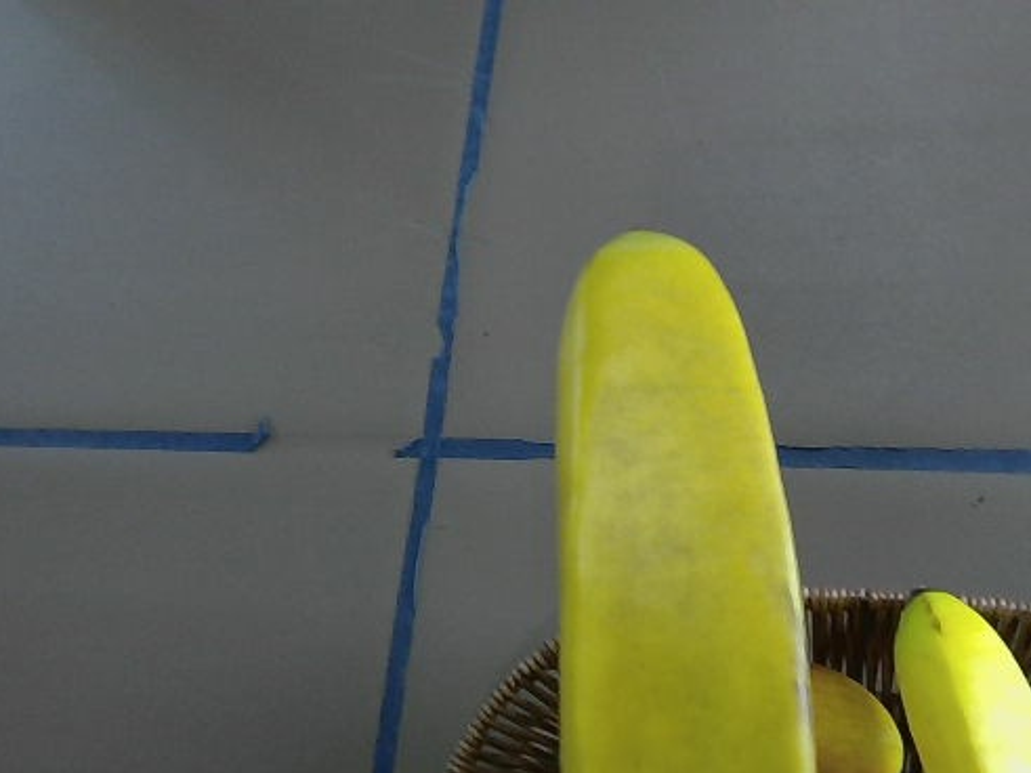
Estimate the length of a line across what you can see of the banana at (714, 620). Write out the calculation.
True size ≈ 3.0 cm
Endpoints: (561, 622), (803, 619)
Size in the image = √((803 - 561)² + (622 - 619)²) = 242 px
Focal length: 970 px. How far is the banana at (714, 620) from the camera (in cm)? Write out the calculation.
Distance = focal length × true size / size in the image = 970 × 3.0 / 242 = 12.0 cm
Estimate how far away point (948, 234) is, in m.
0.43
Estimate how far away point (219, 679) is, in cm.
45.2
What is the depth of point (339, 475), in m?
0.47
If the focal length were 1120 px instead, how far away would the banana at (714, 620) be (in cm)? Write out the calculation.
Distance = focal length × true size / size in the image = 1120 × 3.0 / 242 = 13.9 cm
